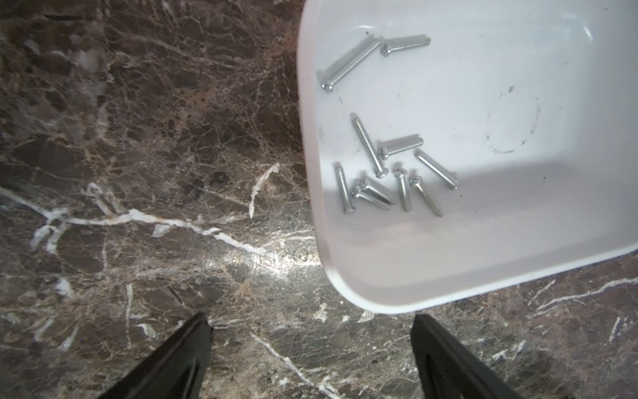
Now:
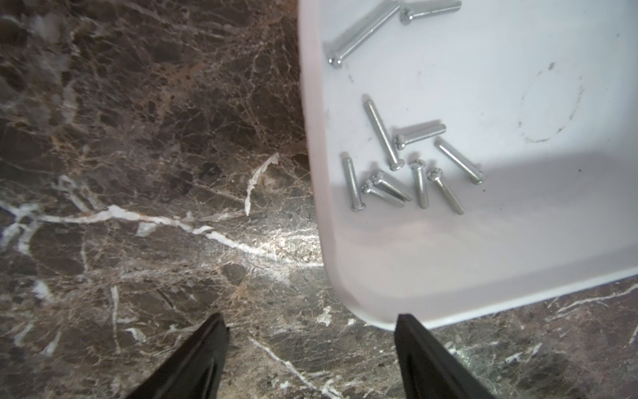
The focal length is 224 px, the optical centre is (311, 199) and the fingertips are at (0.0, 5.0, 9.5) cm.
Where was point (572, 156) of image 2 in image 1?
[536, 164]
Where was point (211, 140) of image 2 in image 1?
[221, 152]
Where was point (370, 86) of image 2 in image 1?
[357, 106]
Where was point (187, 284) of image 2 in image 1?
[195, 282]
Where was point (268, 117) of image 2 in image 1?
[271, 132]
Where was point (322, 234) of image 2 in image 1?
[317, 233]
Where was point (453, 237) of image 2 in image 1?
[434, 237]
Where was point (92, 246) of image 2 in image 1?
[113, 246]
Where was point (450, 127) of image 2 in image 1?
[426, 140]
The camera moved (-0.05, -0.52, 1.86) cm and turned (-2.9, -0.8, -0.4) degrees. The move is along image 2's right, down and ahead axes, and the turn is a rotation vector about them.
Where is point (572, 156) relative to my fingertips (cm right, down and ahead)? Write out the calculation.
Same point in image 1: (536, 164)
Lens distortion: small
Without the rotation = (536, 164) rotated by (2.9, 0.8, 0.4) degrees = (545, 153)
Parallax in x = 545 - 572 = -27 px
Pixels from centre = 545 - 311 = 234 px
Depth = (focal length * move right - pixels from centre * move ahead) / parallax = (224 * (-0.05) - 234 * 1.86) / (-27) = (-11.2 - 435.24) / (-27) = -446.44 / (-27) = 16.5 cm
Right of the camera ~ 19.3 cm
Down from the camera ~ -3.0 cm
From the fingertips = (right, down, depth) - fingertips = (19.3, -3.0, 16.5) - (0.0, 5.0, 9.5) = (19.3, -8.0, 7.0) cm
If I closed now, would that point be between the fingertips? no
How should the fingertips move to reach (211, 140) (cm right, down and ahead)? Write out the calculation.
Same point in image 1: (221, 152)
Lens distortion: small
Without the rotation = (221, 152) rotated by (2.9, 0.8, 0.4) degrees = (224, 140)
Parallax in x = 224 - 211 = 13 px
Pixels from centre = 224 - 311 = -87 px
Depth = (focal length * move right - pixels from centre * move ahead) / parallax = (224 * (-0.05) - (-87) * 1.86) / 13 = (-11.2 - (-161.82)) / 13 = 150.62 / 13 = 11.6 cm
Right of the camera ~ -5.2 cm
Down from the camera ~ -2.8 cm
From the fingertips = (right, down, depth) - fingertips = (-5.2, -2.8, 11.6) - (0.0, 5.0, 9.5) = (-5.2, -7.8, 2.1) cm
If I closed now, would that point be between the fingertips? no
